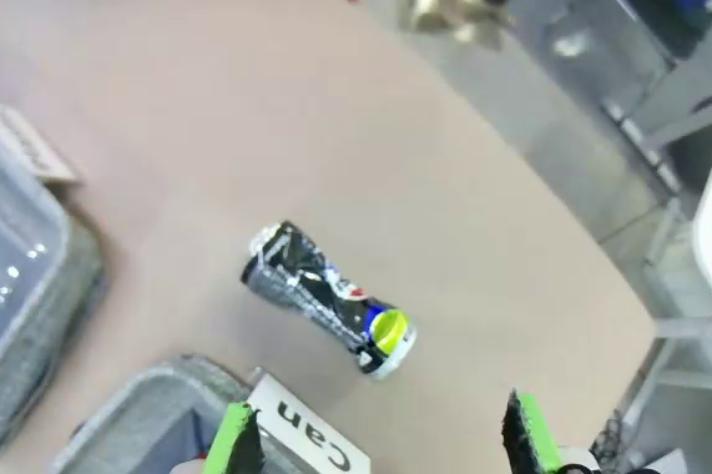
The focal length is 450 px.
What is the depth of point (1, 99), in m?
0.297
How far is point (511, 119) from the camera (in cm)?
142.2
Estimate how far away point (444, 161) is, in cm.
39.3
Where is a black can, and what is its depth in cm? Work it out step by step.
Position in the image: (328, 299)
Endpoints: (252, 241), (402, 362)
Apparent size = √((402 − 252)² + (362 − 241)²) = 193 px
Physical size ≈ 13.4 cm
Distance from the camera = focal length × physical size ÷ apparent size = 450 × 13.4 ÷ 193 = 31.2 cm
